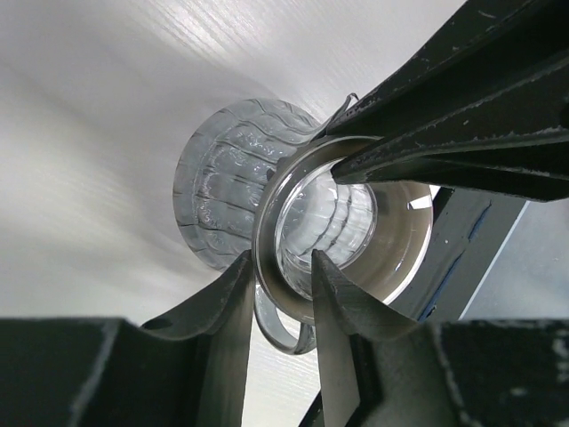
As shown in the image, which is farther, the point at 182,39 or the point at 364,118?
the point at 182,39

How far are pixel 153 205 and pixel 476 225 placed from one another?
1.049ft

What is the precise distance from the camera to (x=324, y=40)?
8.96 inches

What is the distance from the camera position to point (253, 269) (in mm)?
130

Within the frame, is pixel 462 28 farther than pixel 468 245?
No

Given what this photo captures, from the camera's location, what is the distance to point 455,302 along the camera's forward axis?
378mm

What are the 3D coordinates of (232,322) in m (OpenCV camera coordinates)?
(-0.013, 0.025, 0.081)

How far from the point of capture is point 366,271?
0.508ft

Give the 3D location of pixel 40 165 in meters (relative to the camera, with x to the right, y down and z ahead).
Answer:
(-0.122, -0.025, 0.169)

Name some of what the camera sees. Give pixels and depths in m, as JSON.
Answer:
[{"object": "base flange", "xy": [265, 235], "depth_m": 0.129}]

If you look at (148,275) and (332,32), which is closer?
(148,275)

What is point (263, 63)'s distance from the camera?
0.212 metres

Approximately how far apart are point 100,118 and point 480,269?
39.2 centimetres

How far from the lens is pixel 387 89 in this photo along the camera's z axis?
0.369 feet

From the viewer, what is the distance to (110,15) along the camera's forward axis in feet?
0.554

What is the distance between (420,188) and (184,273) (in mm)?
149

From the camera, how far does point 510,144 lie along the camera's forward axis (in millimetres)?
84
